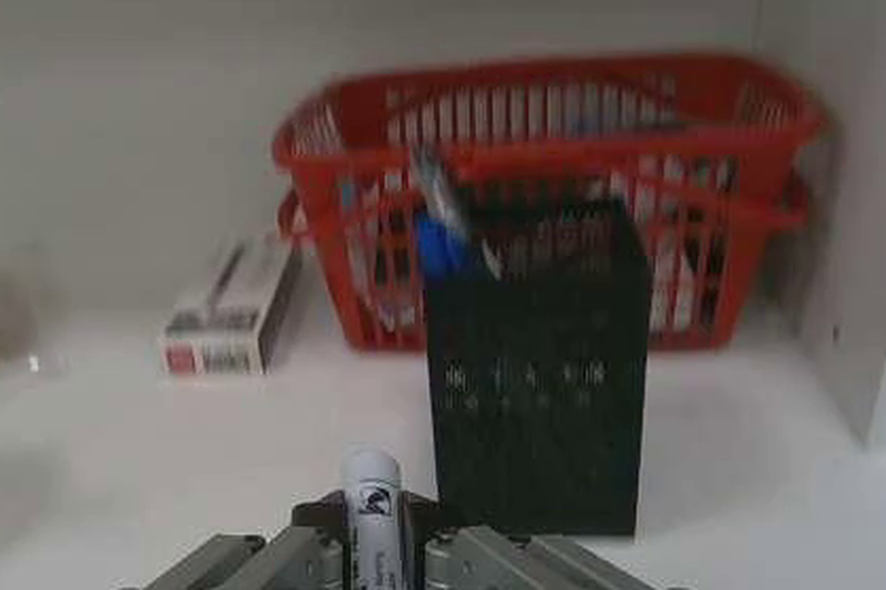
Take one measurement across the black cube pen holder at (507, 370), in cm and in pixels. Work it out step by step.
Physical size ≈ 6.9 cm
Edge pixels: (428, 370), (645, 370)
Size in the image = 645 - 428 = 217 px
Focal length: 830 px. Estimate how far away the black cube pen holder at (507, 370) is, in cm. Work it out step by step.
Depth = focal length * physical size / size in the image = 830 * 6.9 / 217 = 26.4 cm
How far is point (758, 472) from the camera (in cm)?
31.8
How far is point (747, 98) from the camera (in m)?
0.430
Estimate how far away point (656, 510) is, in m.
0.307
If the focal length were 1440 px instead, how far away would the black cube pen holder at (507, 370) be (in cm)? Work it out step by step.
Depth = focal length * physical size / size in the image = 1440 * 6.9 / 217 = 45.8 cm
